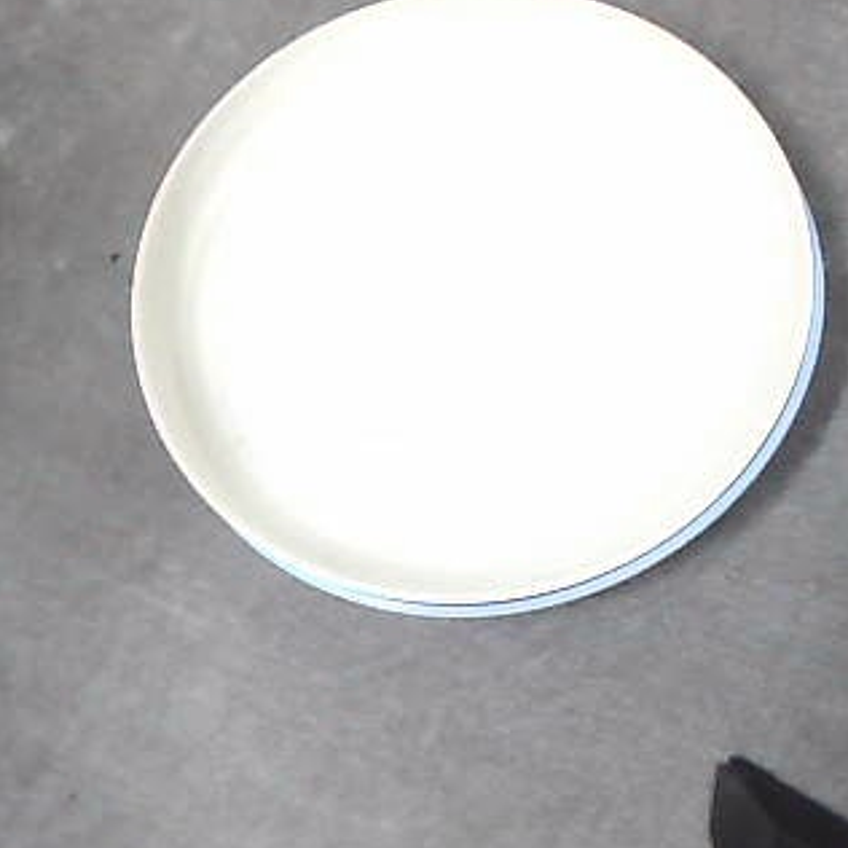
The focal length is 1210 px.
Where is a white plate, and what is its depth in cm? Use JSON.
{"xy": [481, 280], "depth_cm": 39.2}
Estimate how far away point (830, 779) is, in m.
0.32
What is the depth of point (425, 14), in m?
0.41
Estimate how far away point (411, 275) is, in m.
0.40
